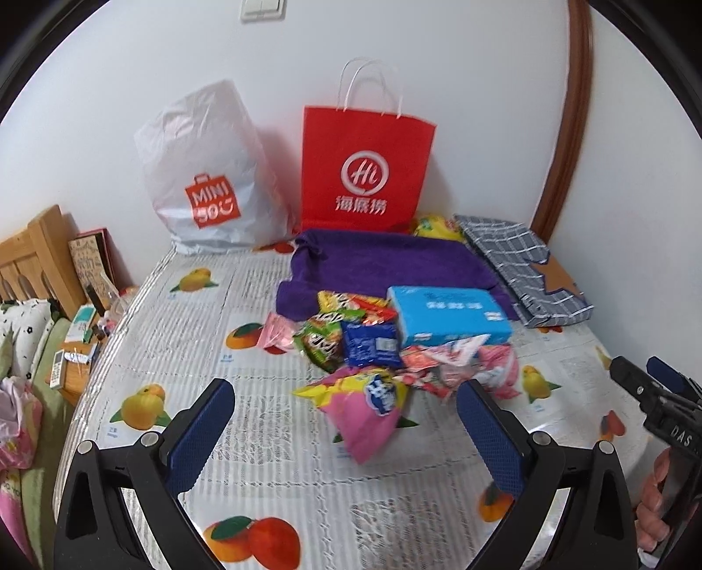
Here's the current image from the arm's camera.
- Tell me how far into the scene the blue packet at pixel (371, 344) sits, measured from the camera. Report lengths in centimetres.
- 25.9 centimetres.
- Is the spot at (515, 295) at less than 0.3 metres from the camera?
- No.
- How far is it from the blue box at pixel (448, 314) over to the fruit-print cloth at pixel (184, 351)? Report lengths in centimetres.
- 32.4 centimetres.
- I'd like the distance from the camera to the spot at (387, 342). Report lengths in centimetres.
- 27.0 centimetres.
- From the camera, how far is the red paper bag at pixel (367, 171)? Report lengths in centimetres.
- 44.5 centimetres.
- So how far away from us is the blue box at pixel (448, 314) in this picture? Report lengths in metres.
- 0.304 metres.
